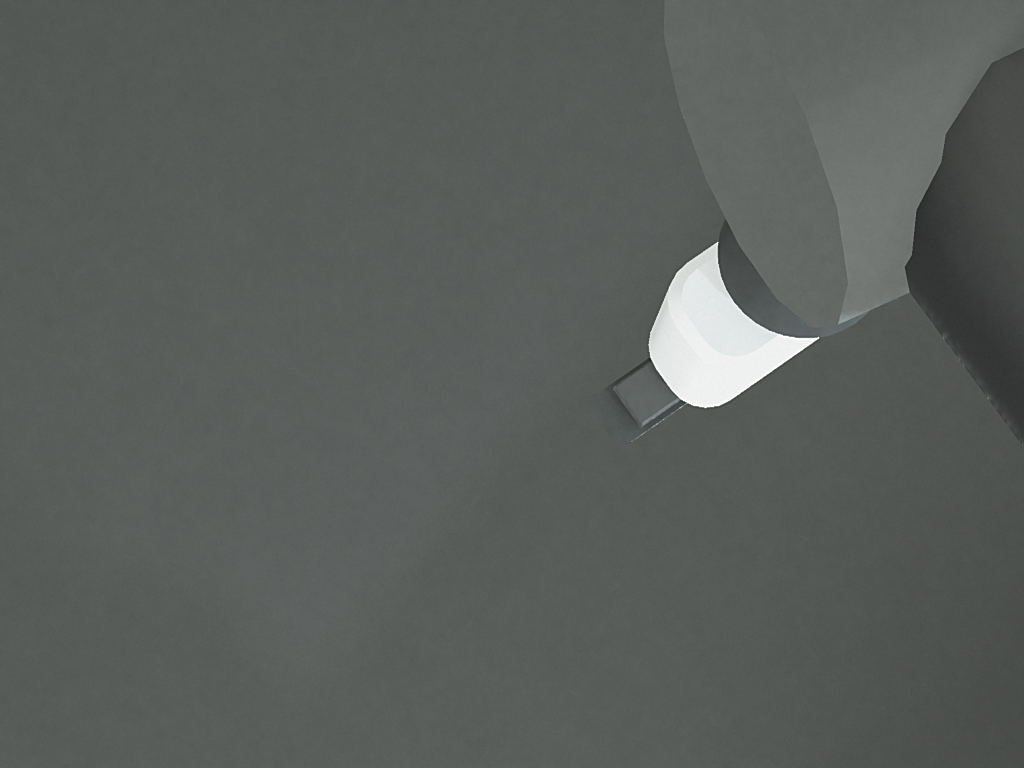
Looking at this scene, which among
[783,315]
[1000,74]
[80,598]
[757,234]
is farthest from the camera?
[80,598]

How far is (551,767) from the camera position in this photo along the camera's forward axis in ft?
4.389

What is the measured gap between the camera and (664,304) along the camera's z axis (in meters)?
0.368

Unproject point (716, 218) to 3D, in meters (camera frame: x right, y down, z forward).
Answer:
(0.200, -0.162, 1.448)

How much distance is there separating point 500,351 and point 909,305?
39.6 centimetres

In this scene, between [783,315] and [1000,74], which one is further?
[783,315]

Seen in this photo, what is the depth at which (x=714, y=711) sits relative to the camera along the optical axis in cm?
134.8

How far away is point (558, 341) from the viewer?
4.667ft

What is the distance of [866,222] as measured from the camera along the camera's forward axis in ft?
0.701

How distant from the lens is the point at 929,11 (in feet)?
0.689

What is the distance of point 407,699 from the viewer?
1.351 m

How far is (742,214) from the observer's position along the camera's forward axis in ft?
0.842

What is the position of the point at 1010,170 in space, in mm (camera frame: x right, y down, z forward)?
(69, -29, 204)

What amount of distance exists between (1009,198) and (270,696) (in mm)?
1225

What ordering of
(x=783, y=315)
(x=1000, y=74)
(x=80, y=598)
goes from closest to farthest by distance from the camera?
(x=1000, y=74), (x=783, y=315), (x=80, y=598)

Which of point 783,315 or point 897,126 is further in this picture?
point 783,315

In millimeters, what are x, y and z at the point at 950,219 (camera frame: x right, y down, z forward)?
(62, -23, 211)

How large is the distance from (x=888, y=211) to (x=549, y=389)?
1.199 m

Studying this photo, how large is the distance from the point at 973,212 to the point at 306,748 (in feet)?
3.986

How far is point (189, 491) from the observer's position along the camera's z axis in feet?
4.571

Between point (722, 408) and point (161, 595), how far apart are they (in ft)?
1.814

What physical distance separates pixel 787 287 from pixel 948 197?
0.043 metres

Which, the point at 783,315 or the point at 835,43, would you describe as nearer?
the point at 835,43
